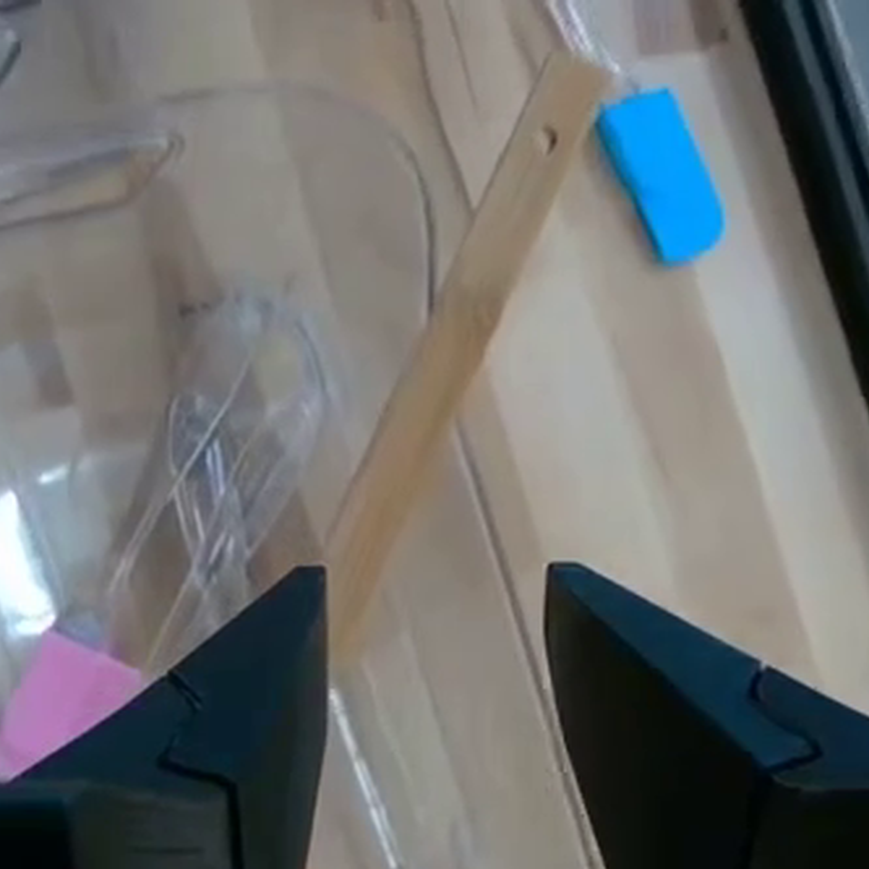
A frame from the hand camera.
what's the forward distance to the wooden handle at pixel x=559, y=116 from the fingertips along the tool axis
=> Approx. 3.7 inches
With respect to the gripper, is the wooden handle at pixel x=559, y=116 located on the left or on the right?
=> Right
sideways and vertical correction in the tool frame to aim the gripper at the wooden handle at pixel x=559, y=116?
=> 1.1 inches right, 2.4 inches up
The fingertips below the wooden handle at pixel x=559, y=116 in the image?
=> Yes
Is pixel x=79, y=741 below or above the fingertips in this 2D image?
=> Below
